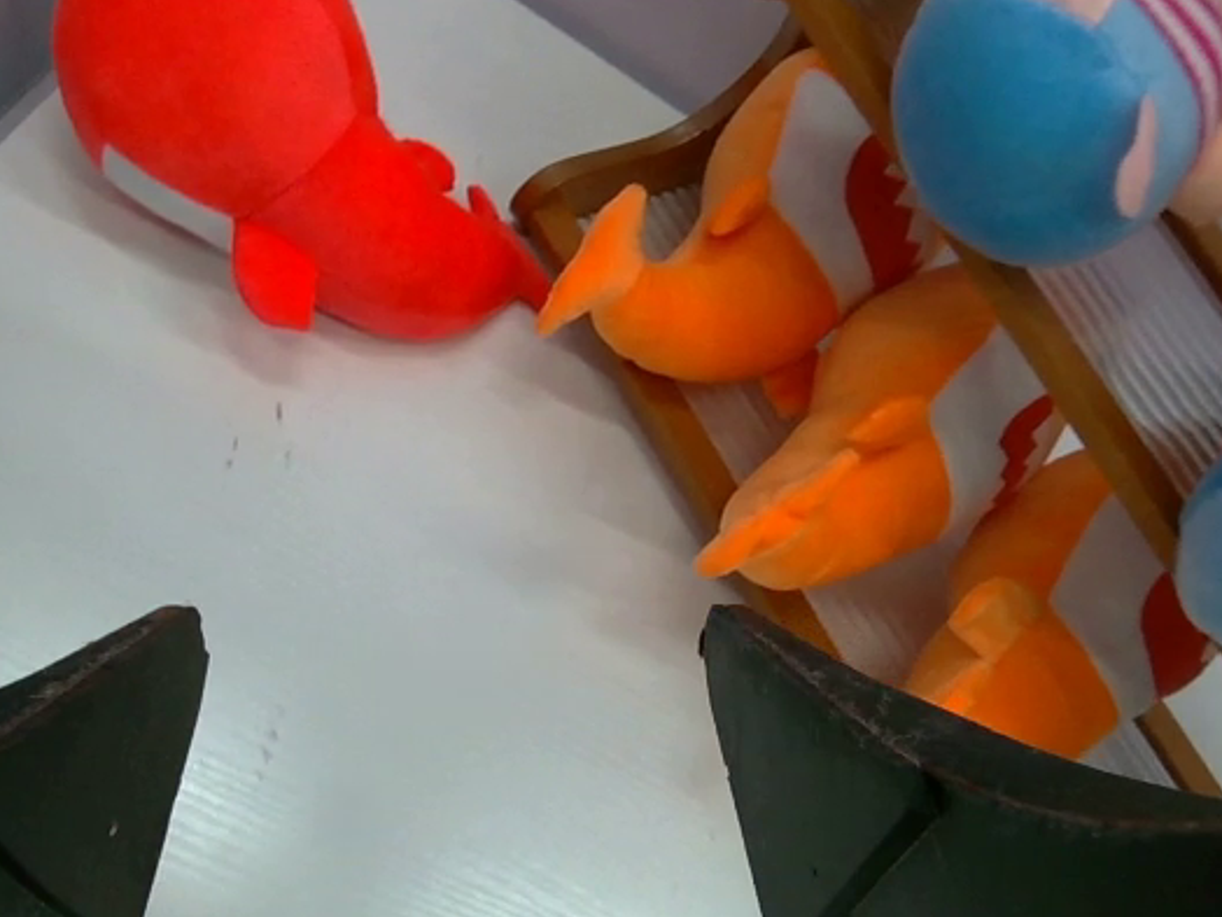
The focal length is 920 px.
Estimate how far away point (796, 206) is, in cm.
37.7
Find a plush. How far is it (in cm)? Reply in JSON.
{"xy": [215, 73], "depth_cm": 30.1}
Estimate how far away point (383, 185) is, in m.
0.34
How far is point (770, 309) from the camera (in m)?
0.38
